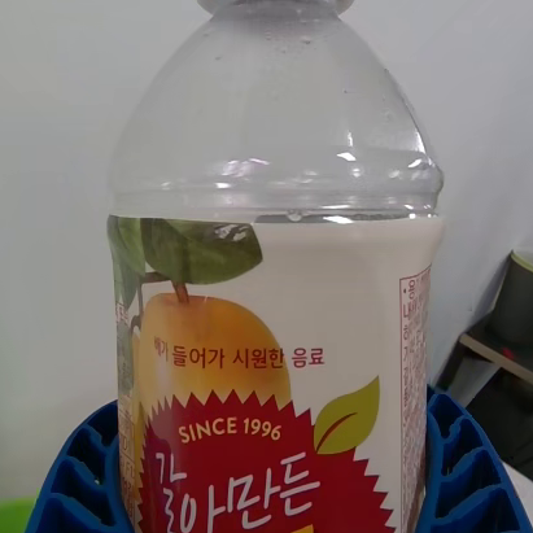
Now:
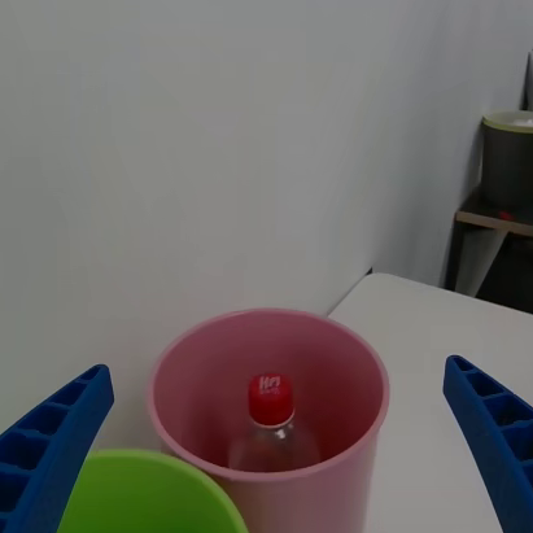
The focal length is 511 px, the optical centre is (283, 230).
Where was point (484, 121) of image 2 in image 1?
[512, 255]
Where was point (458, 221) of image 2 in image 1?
[460, 343]
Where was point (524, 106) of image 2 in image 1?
out of view
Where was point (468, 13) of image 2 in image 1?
[526, 154]
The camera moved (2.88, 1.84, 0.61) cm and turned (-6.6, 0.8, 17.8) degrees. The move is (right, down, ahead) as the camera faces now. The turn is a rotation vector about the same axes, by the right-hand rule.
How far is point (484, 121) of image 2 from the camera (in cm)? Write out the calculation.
In image 1: (512, 255)
Lens distortion: small
With the camera's turn undone = (512, 255) rotated by (6.6, -0.8, -17.8) degrees = (493, 127)
Parallax in x = 493 - 484 = 9 px, too small to triangulate
Depth ≈ 147.9 cm
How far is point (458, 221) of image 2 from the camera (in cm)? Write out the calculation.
In image 1: (460, 343)
Lens distortion: small
With the camera's turn undone = (460, 343) rotated by (6.6, -0.8, -17.8) degrees = (467, 226)
Parallax in x = 467 - 458 = 9 px, too small to triangulate
Depth ≈ 146.5 cm
